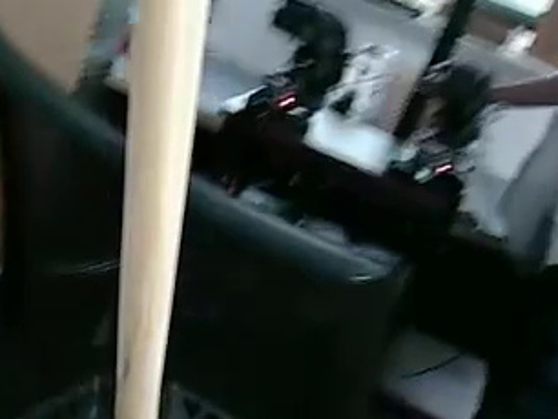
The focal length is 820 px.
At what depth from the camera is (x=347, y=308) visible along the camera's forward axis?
1.723 feet

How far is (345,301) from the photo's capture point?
0.522m

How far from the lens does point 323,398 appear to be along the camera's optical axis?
576 mm

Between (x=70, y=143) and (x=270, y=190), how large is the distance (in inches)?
28.02

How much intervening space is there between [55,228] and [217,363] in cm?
21.1

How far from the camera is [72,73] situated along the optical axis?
53.16 inches

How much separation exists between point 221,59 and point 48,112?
1.277 meters

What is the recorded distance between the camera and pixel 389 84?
1475 mm

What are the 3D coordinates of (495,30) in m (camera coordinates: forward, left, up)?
(1.944, -0.473, 0.393)

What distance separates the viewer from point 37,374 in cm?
83.9

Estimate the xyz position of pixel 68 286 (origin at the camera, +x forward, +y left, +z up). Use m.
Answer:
(0.761, 0.199, -0.073)

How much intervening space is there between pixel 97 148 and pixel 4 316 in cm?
30.7

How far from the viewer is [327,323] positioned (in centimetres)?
53.9

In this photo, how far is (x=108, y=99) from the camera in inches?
61.62

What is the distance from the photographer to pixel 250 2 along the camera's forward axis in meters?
1.991

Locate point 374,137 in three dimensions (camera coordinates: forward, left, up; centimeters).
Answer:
(138.2, -15.4, 11.5)

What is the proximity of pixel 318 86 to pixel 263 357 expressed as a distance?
2.235 feet
